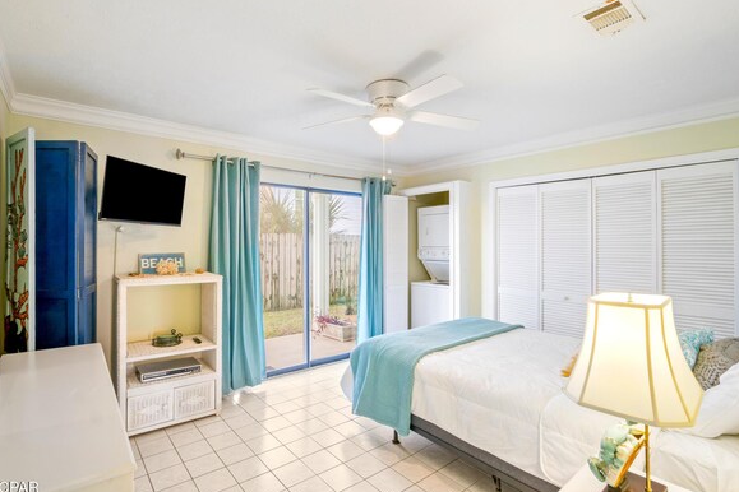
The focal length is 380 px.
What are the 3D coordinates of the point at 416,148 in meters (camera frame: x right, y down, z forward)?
(0.52, -1.10, 4.27)

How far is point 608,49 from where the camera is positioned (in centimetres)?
211

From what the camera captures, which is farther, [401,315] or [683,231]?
[401,315]

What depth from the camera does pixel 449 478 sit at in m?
2.47

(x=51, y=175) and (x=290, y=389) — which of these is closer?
(x=51, y=175)

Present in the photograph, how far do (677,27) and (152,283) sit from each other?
12.0ft

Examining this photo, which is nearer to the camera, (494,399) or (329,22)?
(329,22)

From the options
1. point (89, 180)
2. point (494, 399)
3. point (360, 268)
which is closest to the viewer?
point (494, 399)

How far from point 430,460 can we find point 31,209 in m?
2.96

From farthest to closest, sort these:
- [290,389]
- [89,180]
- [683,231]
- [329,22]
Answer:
[290,389], [683,231], [89,180], [329,22]

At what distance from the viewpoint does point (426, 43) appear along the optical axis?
6.57 feet

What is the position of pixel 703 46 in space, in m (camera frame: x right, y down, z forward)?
(1.81, -1.09, 2.11)

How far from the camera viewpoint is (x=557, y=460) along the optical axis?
73.2 inches

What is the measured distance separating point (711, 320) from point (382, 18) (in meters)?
3.36

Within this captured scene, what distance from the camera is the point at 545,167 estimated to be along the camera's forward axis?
4.01m

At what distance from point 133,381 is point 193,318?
731 millimetres

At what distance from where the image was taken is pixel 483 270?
452 cm

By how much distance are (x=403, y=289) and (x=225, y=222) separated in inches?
98.9

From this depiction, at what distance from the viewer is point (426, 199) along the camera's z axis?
5548 millimetres

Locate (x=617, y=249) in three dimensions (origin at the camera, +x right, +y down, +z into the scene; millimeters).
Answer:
(2250, 26, 3552)

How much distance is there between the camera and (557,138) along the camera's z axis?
3819 mm

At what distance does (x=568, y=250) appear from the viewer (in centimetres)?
385

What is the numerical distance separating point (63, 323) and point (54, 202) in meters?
0.78
